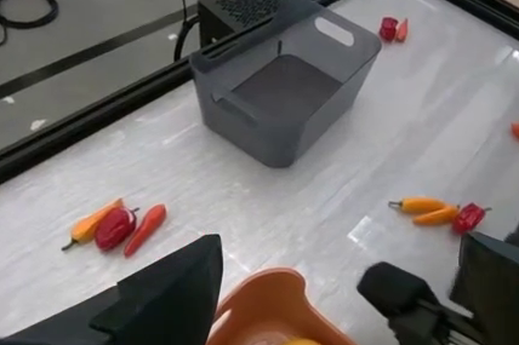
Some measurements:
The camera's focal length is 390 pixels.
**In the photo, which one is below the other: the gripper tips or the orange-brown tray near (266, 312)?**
In the photo, the orange-brown tray near (266, 312) is below the gripper tips.

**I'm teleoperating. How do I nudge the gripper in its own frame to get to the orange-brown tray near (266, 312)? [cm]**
The gripper should go 4.0 cm to the left, 14.5 cm down and 16.3 cm forward.

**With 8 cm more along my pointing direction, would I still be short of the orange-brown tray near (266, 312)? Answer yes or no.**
Yes

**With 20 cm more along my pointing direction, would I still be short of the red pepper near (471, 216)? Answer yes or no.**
Yes

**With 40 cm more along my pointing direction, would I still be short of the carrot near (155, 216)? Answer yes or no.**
No

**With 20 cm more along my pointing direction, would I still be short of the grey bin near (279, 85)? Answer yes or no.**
Yes

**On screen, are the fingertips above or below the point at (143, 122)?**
In the camera image, the fingertips are below the point at (143, 122).

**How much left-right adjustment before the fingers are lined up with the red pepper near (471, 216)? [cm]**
Best guess: 16.3 cm to the right.

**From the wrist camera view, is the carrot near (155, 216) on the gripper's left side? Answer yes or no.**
Yes

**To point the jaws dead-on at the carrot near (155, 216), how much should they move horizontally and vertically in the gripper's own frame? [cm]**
The sideways and vertical offset from the gripper's axis to the carrot near (155, 216) is 14.5 cm to the left and 9.1 cm down.

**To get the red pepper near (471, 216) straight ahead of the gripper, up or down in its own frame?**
In the tool frame, pointing straight at the red pepper near (471, 216) requires the gripper to move down.

